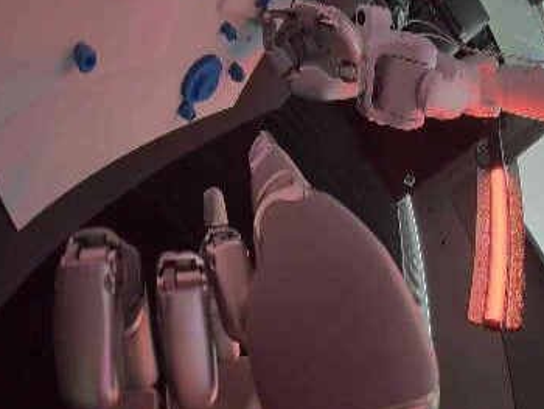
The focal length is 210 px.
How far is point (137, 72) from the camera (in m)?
0.150
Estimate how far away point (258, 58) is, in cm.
33.1
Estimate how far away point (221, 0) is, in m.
0.161
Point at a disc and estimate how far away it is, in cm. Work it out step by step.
Location: (202, 76)
Endpoints: (184, 97), (220, 62)
Apparent size = sqrt((220 - 184)^2 + (97 - 62)^2) = 50 px
Physical size: about 5.8 cm
Depth = focal length * physical size / apparent size = 210 * 5.8 / 50 = 24.4 cm
